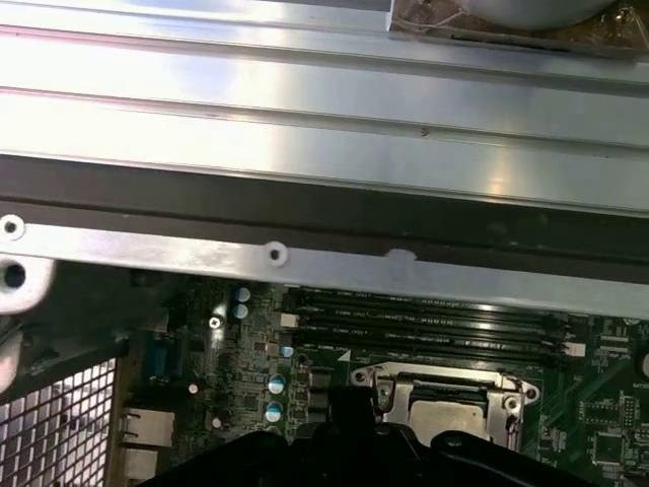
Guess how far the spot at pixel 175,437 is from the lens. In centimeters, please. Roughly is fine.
Approximately 20 cm
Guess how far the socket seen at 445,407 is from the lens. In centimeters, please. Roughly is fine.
Approximately 21 cm
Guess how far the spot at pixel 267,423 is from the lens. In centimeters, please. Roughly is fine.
Approximately 22 cm
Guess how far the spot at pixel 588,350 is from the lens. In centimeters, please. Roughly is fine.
Approximately 22 cm
